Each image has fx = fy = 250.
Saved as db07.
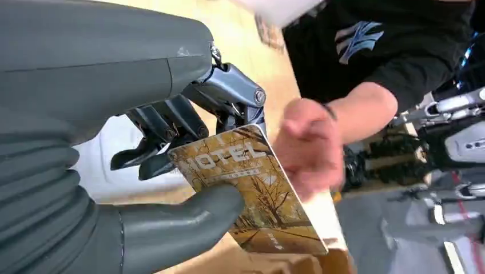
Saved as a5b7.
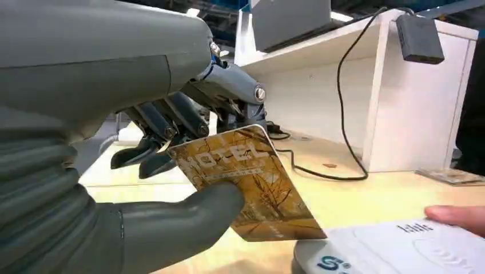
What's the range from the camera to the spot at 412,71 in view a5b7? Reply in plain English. About 407 mm.
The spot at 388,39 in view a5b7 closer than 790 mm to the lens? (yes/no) yes
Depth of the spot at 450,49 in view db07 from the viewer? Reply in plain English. That's 536 mm.
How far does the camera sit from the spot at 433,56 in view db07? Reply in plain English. Approximately 536 mm.
